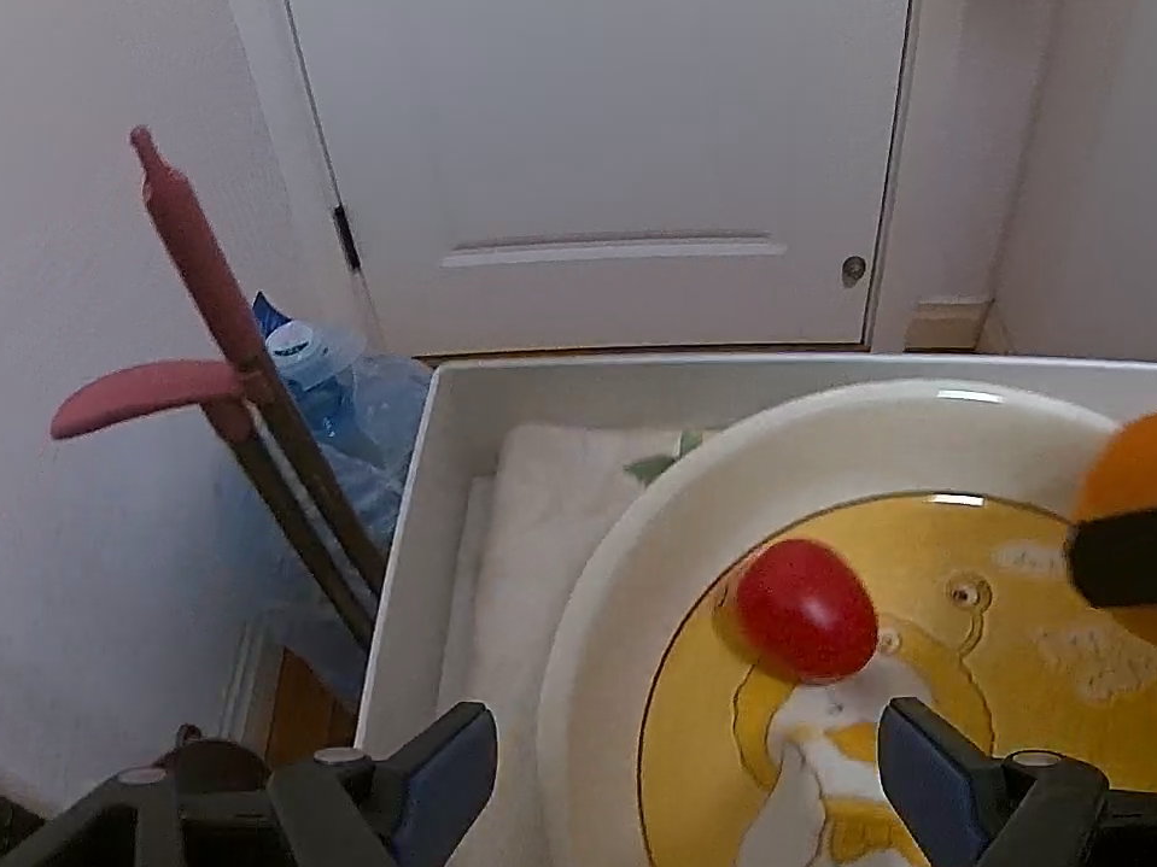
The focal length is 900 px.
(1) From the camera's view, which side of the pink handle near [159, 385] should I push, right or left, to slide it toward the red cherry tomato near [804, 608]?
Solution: left
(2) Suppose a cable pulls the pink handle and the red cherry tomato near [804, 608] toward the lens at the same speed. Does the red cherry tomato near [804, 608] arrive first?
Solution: yes
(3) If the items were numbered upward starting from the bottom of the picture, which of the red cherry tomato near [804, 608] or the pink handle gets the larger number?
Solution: the pink handle
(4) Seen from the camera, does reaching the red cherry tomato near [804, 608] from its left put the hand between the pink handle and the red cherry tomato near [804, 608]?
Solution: yes
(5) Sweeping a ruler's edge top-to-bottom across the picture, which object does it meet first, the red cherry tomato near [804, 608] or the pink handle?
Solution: the pink handle
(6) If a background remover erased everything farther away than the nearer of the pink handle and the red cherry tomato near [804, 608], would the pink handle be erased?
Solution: yes
